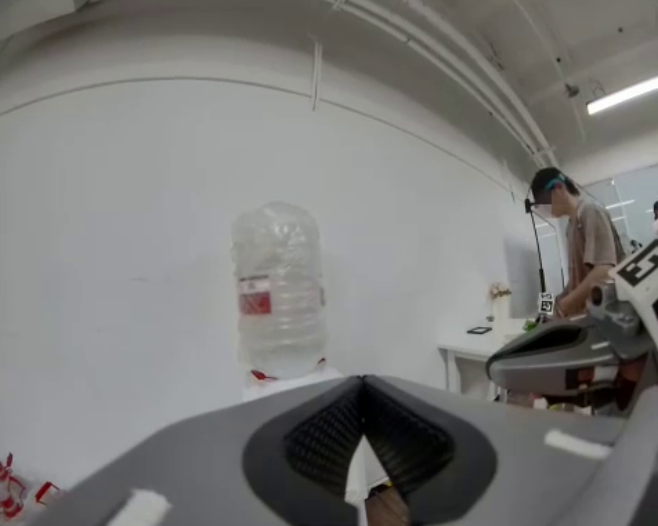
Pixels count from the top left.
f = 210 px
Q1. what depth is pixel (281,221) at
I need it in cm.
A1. 51.3 centimetres

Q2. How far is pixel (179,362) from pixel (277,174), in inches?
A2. 29.9 inches

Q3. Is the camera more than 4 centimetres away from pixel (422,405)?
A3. Yes

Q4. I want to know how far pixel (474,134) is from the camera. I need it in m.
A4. 1.730 metres

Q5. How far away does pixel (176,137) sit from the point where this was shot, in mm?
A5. 662 millimetres

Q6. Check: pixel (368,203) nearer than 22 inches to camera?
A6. No

